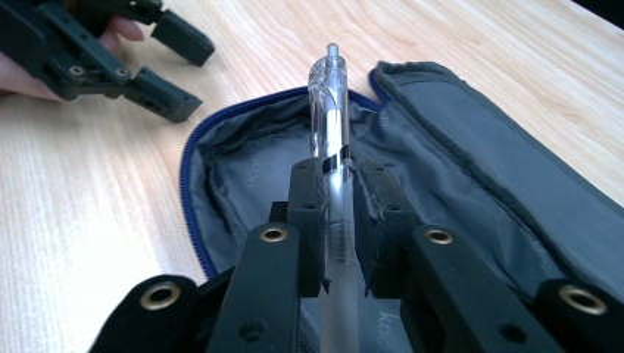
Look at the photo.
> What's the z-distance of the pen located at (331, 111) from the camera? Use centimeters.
11.9 centimeters
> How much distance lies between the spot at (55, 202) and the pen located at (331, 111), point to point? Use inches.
6.5 inches
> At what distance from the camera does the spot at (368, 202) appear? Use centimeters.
8.6 centimeters
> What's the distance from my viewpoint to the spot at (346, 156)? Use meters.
0.112 meters
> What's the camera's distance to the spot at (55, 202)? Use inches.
6.9 inches
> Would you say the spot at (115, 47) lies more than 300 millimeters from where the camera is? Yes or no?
No
